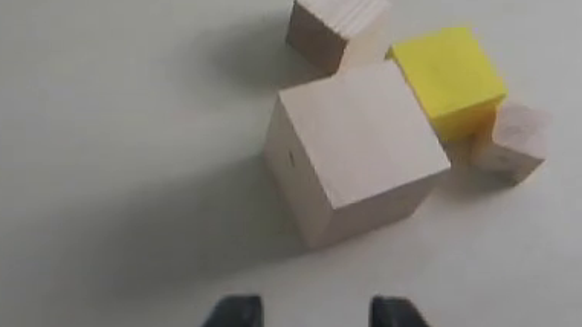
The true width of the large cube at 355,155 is 10.4 cm.
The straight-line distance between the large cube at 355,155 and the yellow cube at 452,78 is 10.3 cm.
